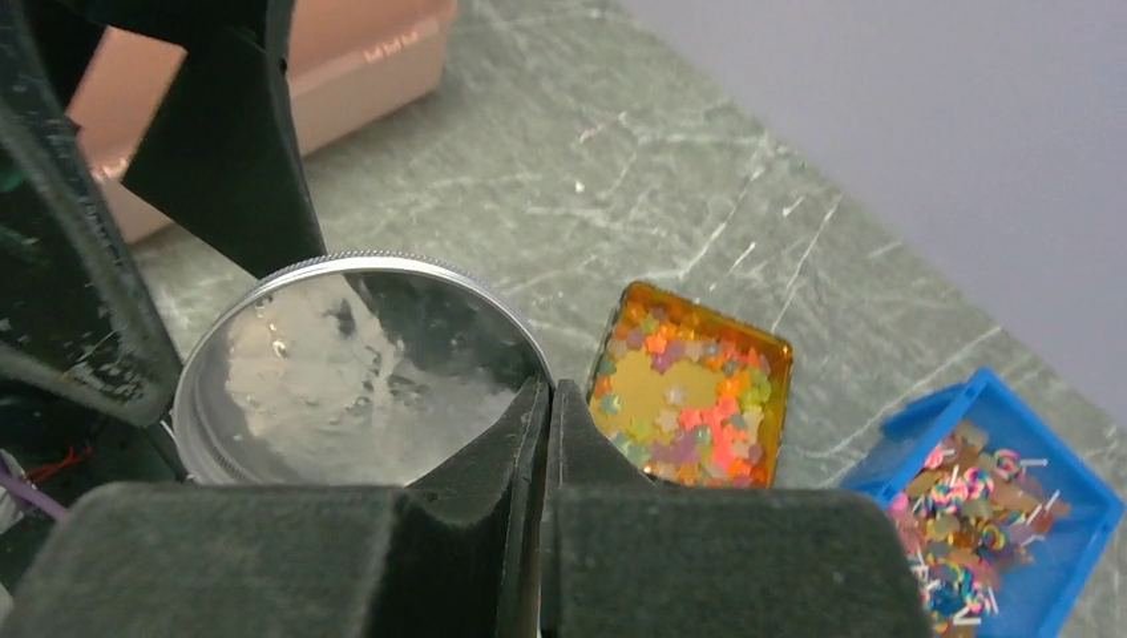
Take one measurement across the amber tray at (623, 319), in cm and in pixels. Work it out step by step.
Actual size ≈ 18.3 cm
Opposite edges: (597, 358), (782, 432)
Size in the image = √((782 - 597)² + (432 - 358)²) = 199 px
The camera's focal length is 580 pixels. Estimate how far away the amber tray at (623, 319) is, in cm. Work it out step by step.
Depth = focal length · actual size / size in the image = 580 · 18.3 / 199 = 53.3 cm
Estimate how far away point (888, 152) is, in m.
0.657
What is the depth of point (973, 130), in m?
0.583
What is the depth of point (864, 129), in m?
0.661
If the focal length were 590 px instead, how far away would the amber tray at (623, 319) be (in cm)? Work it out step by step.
Depth = focal length · actual size / size in the image = 590 · 18.3 / 199 = 54.3 cm
